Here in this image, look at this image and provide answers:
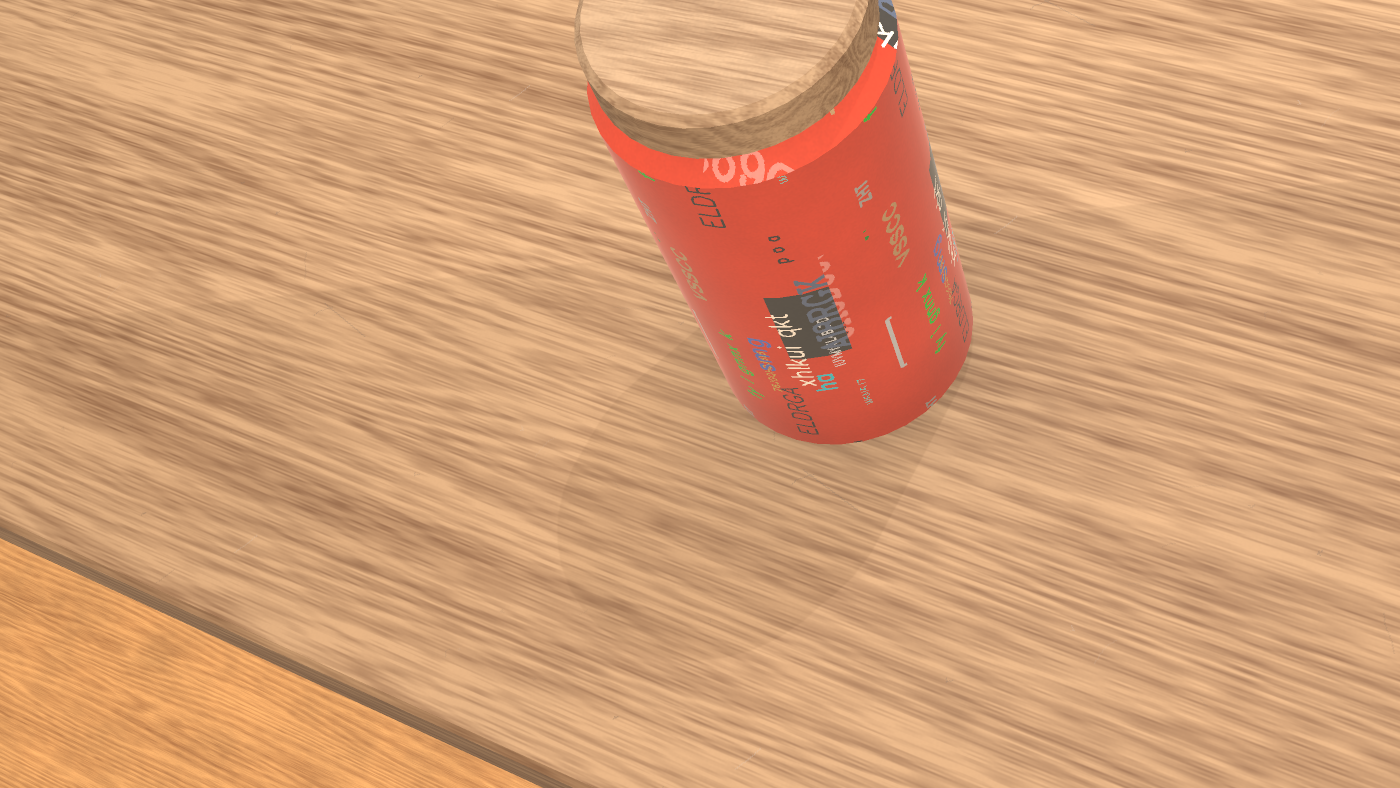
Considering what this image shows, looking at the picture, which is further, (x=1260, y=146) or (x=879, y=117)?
(x=1260, y=146)

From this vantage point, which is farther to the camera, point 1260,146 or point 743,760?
point 1260,146

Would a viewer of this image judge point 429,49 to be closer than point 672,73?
No

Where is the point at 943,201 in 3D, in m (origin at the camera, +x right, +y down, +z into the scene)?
(0.061, -0.048, 0.468)

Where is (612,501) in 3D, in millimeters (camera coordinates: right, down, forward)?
(-24, 30, 521)

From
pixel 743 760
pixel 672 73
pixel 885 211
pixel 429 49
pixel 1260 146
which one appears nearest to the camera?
pixel 672 73

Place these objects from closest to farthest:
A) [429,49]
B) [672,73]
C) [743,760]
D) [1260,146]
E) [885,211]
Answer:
[672,73]
[885,211]
[743,760]
[1260,146]
[429,49]

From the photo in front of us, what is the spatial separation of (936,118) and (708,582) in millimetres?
158

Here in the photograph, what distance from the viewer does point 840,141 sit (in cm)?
39.8

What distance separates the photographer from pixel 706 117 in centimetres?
38.6

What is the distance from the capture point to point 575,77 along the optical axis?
59.9cm

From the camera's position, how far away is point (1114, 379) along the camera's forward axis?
1.637 ft

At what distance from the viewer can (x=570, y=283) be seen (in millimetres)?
561

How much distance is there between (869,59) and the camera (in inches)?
15.66

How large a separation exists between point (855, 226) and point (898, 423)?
91 mm

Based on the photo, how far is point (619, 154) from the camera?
0.41m

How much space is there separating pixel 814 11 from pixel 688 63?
0.094 ft

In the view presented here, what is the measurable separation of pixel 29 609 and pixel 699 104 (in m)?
1.25

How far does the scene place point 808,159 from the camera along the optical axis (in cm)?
39.8

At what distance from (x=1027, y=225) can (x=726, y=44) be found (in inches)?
6.43

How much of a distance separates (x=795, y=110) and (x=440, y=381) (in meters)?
0.20

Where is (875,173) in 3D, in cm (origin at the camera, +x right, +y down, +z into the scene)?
(3.9, -4.9, 41.5)

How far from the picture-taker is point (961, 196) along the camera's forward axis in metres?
0.54
